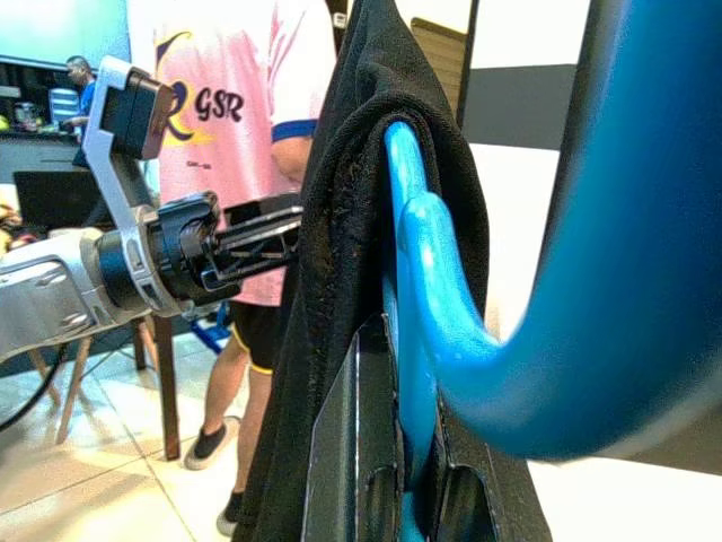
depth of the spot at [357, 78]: 13.0 cm
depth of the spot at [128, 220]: 23.7 cm
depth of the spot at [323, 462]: 6.5 cm
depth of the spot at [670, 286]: 3.5 cm
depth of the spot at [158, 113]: 22.9 cm
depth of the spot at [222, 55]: 87.8 cm
